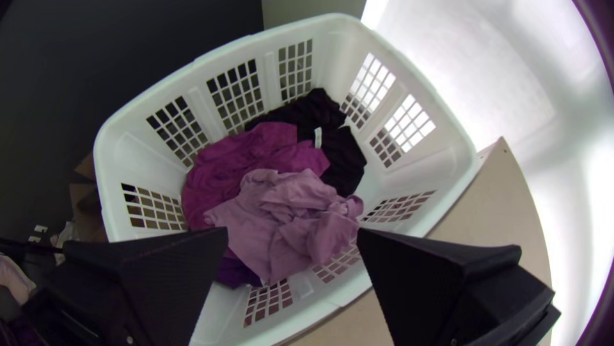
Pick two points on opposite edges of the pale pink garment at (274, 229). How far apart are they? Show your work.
Actual size ≈ 20.9 cm
Opposite edges: (241, 260), (324, 184)
Apparent size = √((324 − 241)² + (260 − 184)²) = 113 px
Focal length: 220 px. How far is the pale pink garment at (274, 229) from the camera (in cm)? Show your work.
Depth = focal length × actual size ÷ apparent size = 220 × 20.9 ÷ 113 = 40.7 cm
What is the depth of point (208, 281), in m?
0.085
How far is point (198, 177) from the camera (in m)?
0.476
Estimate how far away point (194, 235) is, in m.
0.077
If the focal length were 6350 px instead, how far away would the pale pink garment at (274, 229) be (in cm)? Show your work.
Depth = focal length × actual size ÷ apparent size = 6350 × 20.9 ÷ 113 = 1174.5 cm
